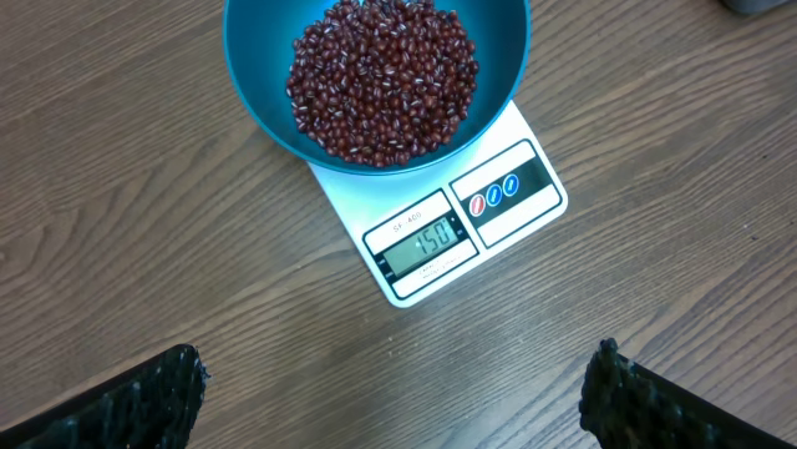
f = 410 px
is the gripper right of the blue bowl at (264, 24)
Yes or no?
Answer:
yes
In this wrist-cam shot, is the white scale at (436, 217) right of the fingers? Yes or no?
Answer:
yes
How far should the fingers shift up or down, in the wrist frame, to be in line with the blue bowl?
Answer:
Jog 74 mm up.
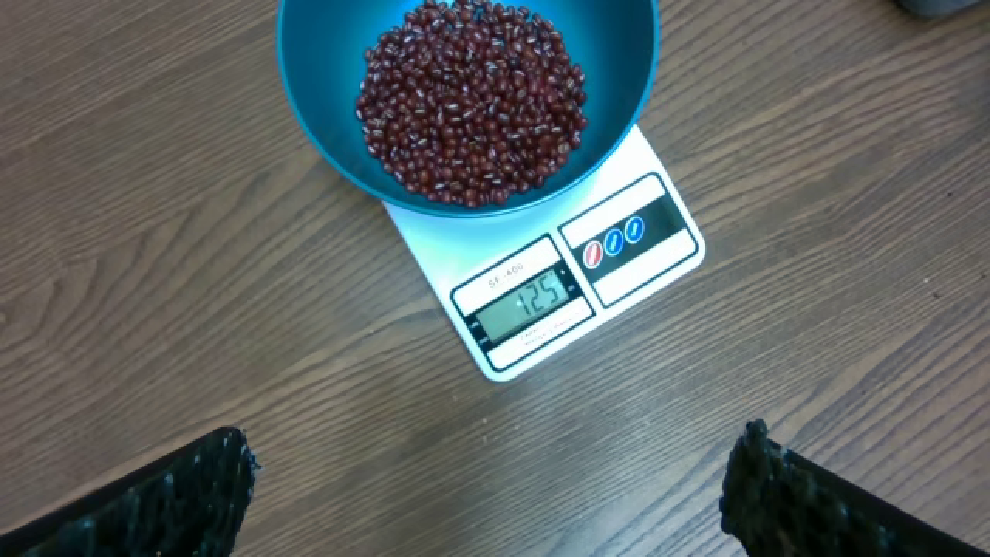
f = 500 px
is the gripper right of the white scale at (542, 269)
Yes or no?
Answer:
no
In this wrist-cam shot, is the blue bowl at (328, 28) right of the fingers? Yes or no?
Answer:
no
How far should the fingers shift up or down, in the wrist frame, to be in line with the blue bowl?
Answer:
Jog 75 mm up.
